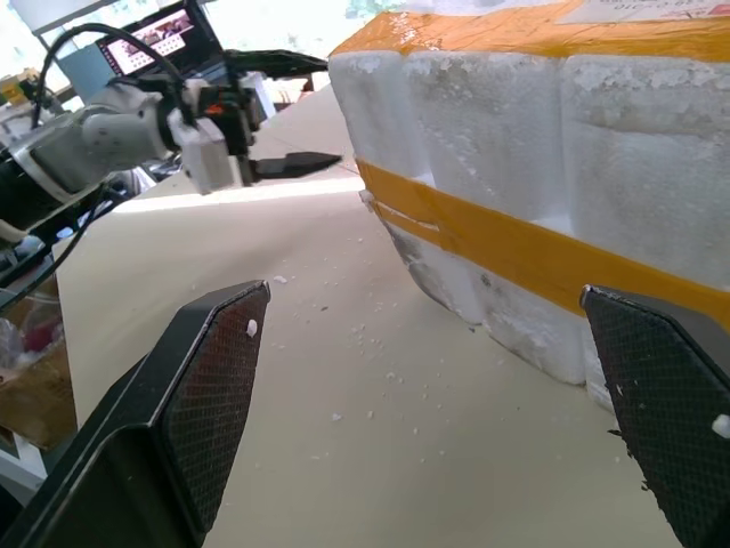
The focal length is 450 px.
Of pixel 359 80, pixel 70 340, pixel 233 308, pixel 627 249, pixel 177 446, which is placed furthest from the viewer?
pixel 70 340

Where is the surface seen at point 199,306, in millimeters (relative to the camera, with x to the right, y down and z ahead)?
(-29, 6, 80)

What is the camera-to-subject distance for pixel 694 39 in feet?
0.366

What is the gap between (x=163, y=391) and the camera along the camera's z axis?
0.060 m

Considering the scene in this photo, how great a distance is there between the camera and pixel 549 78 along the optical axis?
143 millimetres

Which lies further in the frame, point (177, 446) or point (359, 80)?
point (359, 80)

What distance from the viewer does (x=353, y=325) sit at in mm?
385

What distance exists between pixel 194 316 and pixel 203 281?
0.466 m

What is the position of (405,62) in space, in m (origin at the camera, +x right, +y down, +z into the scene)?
(0.021, -0.096, 0.202)

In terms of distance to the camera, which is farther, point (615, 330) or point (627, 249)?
point (627, 249)

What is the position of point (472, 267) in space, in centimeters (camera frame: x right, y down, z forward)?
(6.7, -0.4, 26.7)

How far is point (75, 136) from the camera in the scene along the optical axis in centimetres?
37.1

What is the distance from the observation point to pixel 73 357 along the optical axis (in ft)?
1.640

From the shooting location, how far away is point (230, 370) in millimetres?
78

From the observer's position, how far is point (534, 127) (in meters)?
0.161

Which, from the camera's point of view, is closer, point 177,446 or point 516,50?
point 177,446

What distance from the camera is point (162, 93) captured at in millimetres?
375

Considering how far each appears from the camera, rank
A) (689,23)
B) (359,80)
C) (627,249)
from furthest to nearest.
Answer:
(359,80)
(627,249)
(689,23)

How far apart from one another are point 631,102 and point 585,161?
2.8 centimetres

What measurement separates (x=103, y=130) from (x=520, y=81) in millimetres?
351

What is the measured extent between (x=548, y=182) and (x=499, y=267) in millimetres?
76

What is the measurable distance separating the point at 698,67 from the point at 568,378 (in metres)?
0.197

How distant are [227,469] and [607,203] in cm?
14.5
